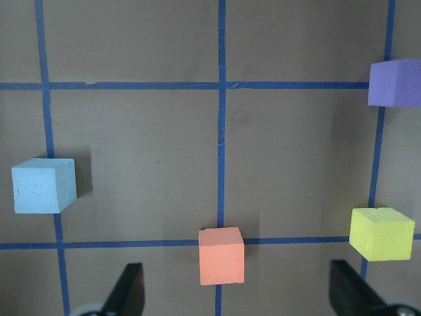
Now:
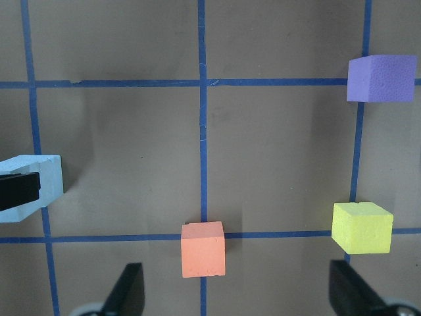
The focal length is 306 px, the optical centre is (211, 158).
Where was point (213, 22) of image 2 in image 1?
[233, 24]
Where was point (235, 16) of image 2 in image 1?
[256, 18]
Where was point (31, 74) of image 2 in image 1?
[45, 75]
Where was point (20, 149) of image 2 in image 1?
[33, 152]
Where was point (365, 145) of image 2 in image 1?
[385, 150]
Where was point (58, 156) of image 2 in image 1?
[72, 160]
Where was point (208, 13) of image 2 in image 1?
[229, 14]
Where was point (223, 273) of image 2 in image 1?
[242, 281]
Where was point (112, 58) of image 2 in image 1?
[129, 60]
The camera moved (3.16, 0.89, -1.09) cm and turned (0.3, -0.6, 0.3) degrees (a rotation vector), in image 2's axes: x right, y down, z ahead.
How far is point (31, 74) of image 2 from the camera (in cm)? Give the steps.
Same point in image 1: (45, 75)
Lens distortion: small
Corrected for the turn = (45, 75) rotated by (-0.3, 0.6, -0.3) degrees = (49, 78)
Shift in x = 49 - 31 = 18 px
Pixels from centre = 49 - 211 = -162 px
Depth = (focal length * move right - pixels from centre * move ahead) / shift = (306 * 3.16 - (-162) * (-1.09)) / 18 = (966.96 - 176.58) / 18 = 790.38 / 18 = 43.9 cm
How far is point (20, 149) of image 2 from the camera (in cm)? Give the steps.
Same point in image 1: (33, 152)
Lens distortion: small
Corrected for the turn = (33, 152) rotated by (-0.3, 0.6, -0.3) degrees = (37, 155)
Shift in x = 37 - 20 = 17 px
Pixels from centre = 37 - 211 = -174 px
Depth = (focal length * move right - pixels from centre * move ahead) / shift = (306 * 3.16 - (-174) * (-1.09)) / 17 = (966.96 - 189.66) / 17 = 777.3 / 17 = 45.7 cm
